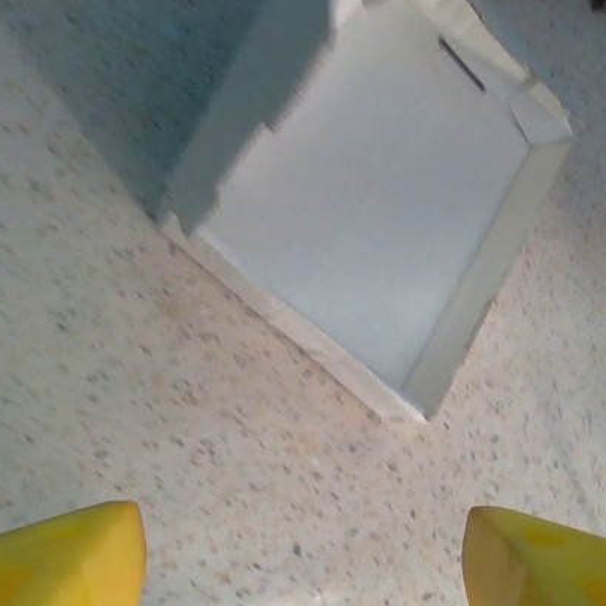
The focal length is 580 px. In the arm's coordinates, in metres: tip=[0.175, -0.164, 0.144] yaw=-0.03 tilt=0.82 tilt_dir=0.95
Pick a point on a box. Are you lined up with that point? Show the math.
Box: at (370, 220)
Going straight down, the gripper lands at: (112, 477)
Offset right in the picture ≈ 0.115 m
Offset up in the picture ≈ 0.116 m
Picture right, in the arm's axes = (cos(yaw), sin(yaw)) = (cos(-0.03), sin(-0.03)) = (1.000, -0.030)
Picture up, in the arm's axes = (-sin(yaw), cos(yaw)) = (0.030, 1.000)
Move = offset right * picture right + offset up * picture up = 0.115 * (1.000, -0.030) + 0.116 * (0.030, 1.000) = (0.118, 0.113) m
Target = tip + move = (0.175, -0.164) + (0.118, 0.113) = (0.293, -0.051) m
Length of the move = sqrt(0.118^2 + 0.113^2) = 0.163 m
Lined up (within 0.02 m)? 0.163 >= 0.02, so no
